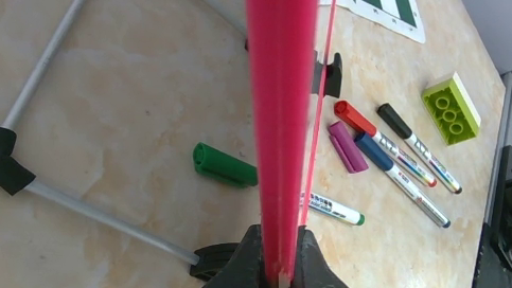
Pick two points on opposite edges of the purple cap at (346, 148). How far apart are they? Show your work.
Physical span ≈ 4.1 cm
Edge pixels: (333, 123), (359, 172)
Span in the image = √((359 − 333)² + (172 − 123)²) = 55 px
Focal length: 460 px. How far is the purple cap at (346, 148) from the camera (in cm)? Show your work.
Distance from the camera = focal length × physical span ÷ span in the image = 460 × 4.1 ÷ 55 = 34.3 cm
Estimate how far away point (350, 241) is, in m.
0.321
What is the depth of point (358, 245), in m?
0.327
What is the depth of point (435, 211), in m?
0.412
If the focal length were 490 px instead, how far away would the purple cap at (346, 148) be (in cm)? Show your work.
Distance from the camera = focal length × physical span ÷ span in the image = 490 × 4.1 ÷ 55 = 36.5 cm
